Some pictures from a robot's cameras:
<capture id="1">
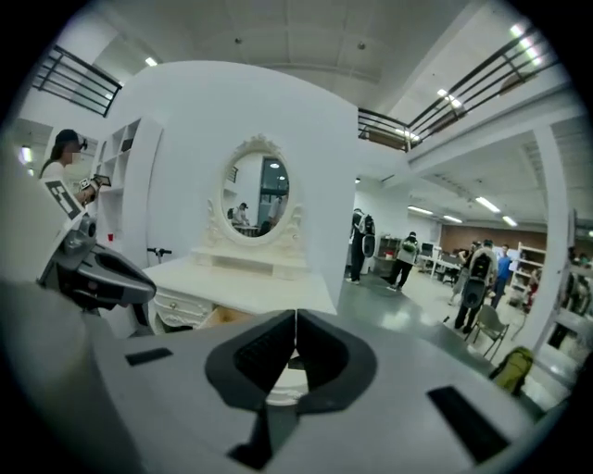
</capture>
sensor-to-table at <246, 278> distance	69 cm
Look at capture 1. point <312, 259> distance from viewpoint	88 cm
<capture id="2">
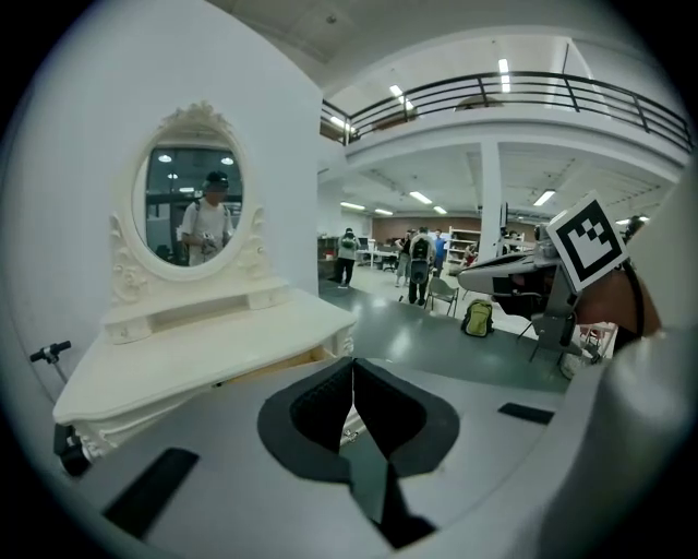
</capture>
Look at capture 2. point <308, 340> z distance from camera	44 cm
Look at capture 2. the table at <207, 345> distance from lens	35 cm
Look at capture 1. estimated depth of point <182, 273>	59 cm
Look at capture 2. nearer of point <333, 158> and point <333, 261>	point <333, 158>
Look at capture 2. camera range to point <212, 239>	54 cm
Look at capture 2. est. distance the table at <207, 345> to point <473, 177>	423 cm
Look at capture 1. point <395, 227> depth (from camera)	354 cm
